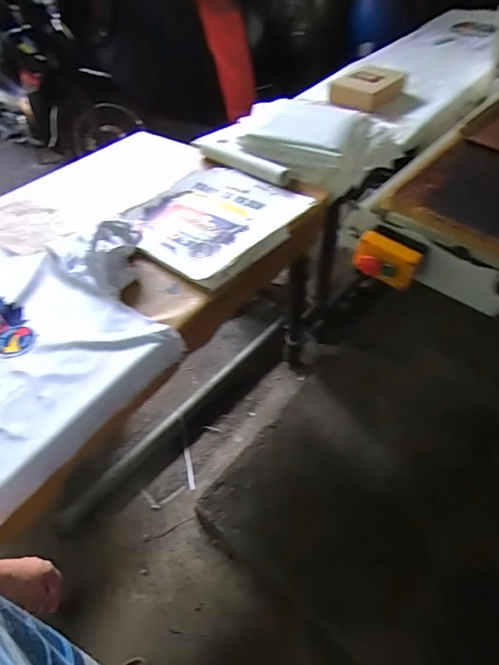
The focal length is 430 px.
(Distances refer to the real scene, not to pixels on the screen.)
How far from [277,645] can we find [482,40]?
8.565 ft

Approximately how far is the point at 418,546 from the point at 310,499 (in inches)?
14.44

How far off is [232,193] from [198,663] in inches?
47.59

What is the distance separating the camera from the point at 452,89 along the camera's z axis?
5.906 ft

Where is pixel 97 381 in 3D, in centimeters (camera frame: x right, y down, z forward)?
(-26.9, 8.7, 75.9)

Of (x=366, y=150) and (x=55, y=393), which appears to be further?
(x=366, y=150)

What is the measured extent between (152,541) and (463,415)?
139.1 cm

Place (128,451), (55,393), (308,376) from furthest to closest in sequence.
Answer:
1. (308,376)
2. (128,451)
3. (55,393)

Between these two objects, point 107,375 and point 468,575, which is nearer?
point 107,375

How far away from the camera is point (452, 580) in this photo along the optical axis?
4.076ft

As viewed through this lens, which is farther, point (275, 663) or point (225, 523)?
point (225, 523)

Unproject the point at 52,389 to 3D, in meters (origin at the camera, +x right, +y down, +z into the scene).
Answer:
(-0.342, 0.100, 0.744)

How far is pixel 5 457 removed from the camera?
66.3 cm

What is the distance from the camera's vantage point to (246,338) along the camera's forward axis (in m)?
1.808

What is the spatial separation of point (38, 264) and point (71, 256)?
0.089 meters

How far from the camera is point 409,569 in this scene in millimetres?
1259

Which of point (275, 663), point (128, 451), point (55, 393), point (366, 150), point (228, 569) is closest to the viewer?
point (55, 393)

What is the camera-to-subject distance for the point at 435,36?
2150 mm

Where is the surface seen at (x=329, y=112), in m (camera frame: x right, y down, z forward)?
(0.267, -0.734, 1.424)

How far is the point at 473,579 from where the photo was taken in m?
1.238

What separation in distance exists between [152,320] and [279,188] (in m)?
0.541

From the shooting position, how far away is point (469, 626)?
1157 millimetres

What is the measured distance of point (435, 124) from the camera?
1513 mm
